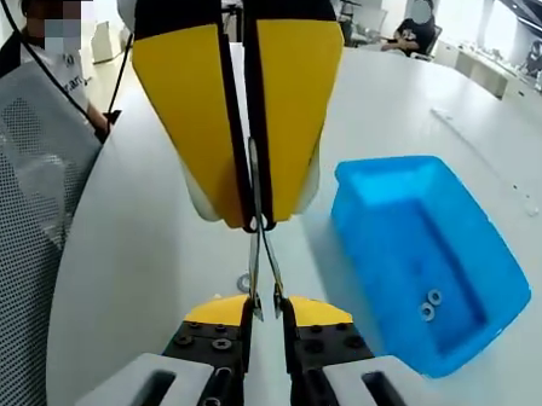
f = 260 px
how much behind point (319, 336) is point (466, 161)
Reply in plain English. Roughly 22.9 centimeters.
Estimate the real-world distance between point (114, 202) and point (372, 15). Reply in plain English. That's roughly 381.7 centimeters.
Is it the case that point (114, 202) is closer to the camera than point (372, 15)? yep
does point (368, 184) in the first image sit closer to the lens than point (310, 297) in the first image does nope
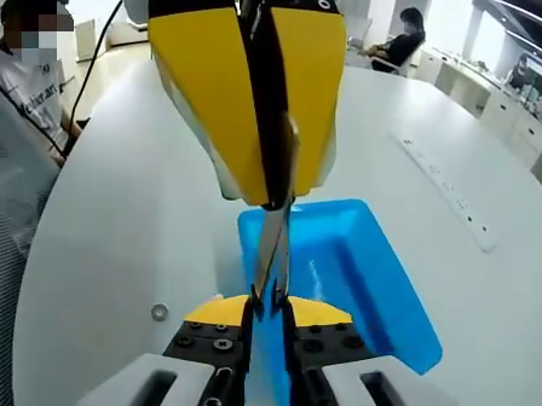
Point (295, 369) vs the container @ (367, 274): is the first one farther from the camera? nope
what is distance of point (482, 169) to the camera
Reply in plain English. Its depth is about 43.2 centimeters.
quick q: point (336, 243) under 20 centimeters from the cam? nope
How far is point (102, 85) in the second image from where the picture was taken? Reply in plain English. Approximately 217.2 centimeters.
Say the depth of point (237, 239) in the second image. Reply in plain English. Approximately 25.0 centimeters.
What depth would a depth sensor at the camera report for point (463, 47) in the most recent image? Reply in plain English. 297.2 centimeters from the camera.
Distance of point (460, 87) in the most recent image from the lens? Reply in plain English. The camera is 222.8 centimeters from point (460, 87) in the most recent image.
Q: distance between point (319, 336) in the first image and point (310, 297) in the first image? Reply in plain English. Roughly 9.9 centimeters.
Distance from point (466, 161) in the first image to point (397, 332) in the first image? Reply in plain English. Approximately 31.5 centimeters.
